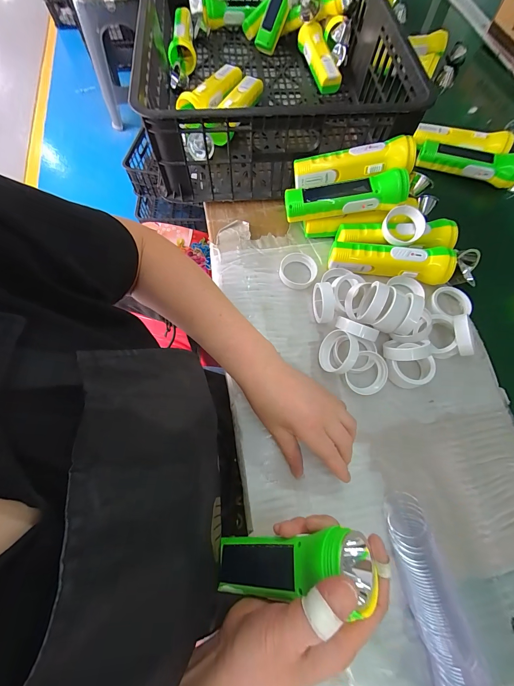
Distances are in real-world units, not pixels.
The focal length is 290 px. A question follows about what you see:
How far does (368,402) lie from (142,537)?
0.910ft

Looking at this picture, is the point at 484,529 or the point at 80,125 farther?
the point at 80,125

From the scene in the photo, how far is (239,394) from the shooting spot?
35.9 centimetres

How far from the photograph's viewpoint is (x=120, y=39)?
1.317 metres

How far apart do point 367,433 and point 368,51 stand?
24.91 inches

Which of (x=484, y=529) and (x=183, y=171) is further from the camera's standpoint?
(x=183, y=171)

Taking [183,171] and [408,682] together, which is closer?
[408,682]

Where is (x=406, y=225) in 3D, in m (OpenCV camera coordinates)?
(0.204, -0.160, 0.393)

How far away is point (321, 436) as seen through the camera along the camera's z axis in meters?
0.280

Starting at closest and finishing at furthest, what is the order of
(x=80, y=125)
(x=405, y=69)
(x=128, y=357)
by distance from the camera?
(x=128, y=357) < (x=405, y=69) < (x=80, y=125)

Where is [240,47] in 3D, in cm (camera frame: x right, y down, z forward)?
(-3.4, -60.2, 59.0)

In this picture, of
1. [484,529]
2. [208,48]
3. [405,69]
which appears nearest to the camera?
[484,529]

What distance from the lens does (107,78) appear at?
4.094ft

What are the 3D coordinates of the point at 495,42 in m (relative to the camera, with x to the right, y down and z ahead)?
(0.453, -0.569, 0.548)

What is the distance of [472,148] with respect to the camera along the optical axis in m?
0.452

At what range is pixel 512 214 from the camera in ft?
1.568

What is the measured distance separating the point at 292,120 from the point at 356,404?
0.360 meters

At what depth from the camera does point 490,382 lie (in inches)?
13.79

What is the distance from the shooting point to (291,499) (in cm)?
31.6

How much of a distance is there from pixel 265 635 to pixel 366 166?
48.8 cm

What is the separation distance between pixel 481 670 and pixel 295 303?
1.293ft

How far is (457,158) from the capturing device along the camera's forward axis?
17.68 inches

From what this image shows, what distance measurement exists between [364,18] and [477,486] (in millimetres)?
724
